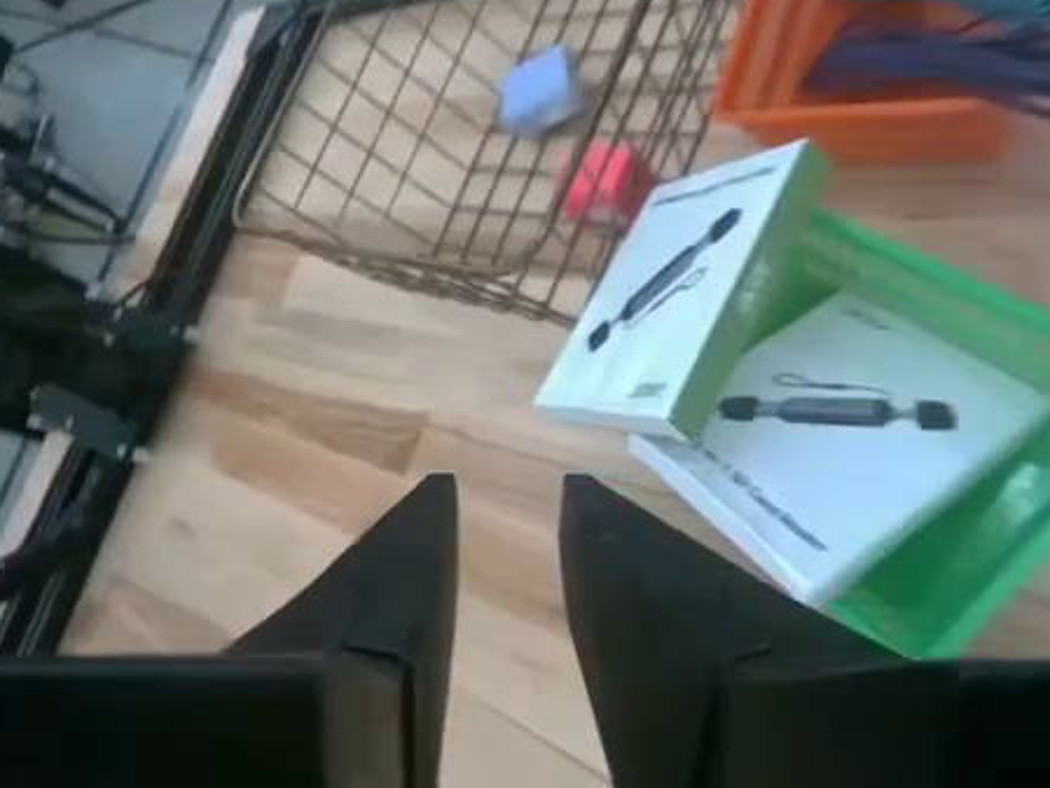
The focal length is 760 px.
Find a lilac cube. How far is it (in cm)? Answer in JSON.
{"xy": [534, 87], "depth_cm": 45.0}
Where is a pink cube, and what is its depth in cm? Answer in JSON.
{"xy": [604, 178], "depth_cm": 38.9}
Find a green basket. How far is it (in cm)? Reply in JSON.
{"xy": [997, 534], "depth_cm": 24.2}
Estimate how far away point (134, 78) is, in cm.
322.8
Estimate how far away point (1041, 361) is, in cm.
25.1
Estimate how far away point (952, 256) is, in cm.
30.8
